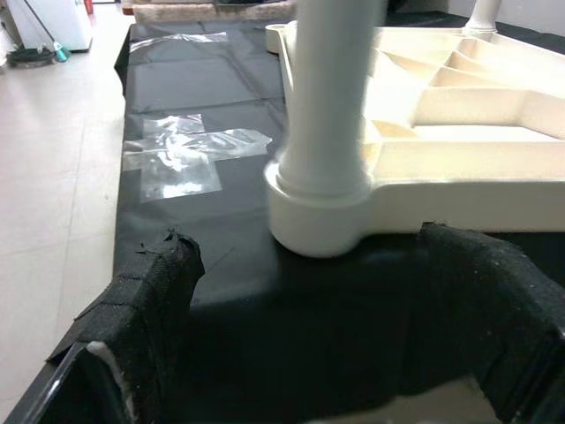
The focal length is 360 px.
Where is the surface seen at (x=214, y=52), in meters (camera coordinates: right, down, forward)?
(-0.116, -0.250, 0.568)

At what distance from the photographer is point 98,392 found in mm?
60

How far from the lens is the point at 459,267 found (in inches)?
3.29

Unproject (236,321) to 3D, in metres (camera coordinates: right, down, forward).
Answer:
(-0.025, 0.053, 0.173)

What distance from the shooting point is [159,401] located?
76 millimetres

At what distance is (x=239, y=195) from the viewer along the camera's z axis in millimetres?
249

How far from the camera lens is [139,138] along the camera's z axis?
320 millimetres

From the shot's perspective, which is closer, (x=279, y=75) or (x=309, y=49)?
(x=309, y=49)

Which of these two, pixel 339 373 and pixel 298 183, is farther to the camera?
pixel 339 373

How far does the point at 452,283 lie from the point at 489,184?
0.104 m

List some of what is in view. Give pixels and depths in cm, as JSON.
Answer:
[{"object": "socket", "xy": [322, 221], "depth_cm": 18.2}]

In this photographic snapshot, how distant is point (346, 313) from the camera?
0.619 feet

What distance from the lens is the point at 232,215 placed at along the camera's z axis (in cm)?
23.0

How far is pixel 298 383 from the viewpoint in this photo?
20.0 cm

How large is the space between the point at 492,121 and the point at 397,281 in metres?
0.239

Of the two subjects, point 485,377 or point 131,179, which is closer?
point 485,377

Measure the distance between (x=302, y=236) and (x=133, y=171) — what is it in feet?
0.511

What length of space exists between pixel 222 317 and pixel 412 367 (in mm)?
127
